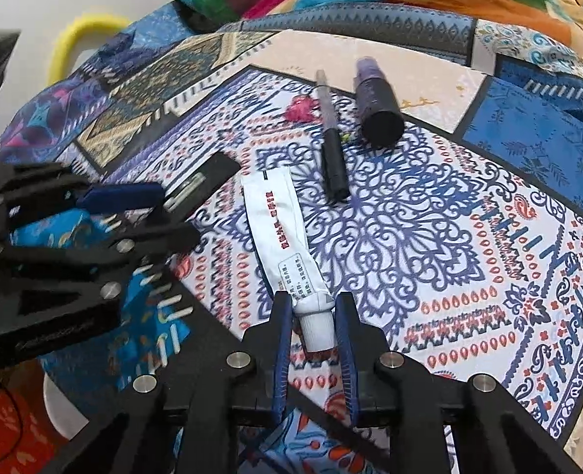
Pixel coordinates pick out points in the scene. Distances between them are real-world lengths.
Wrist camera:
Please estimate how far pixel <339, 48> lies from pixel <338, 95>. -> 2.9 in
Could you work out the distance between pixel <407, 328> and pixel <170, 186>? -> 6.2 in
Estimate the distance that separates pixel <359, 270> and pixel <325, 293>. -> 0.8 in
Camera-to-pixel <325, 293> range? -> 4.9 in
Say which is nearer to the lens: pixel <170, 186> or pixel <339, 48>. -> pixel <170, 186>
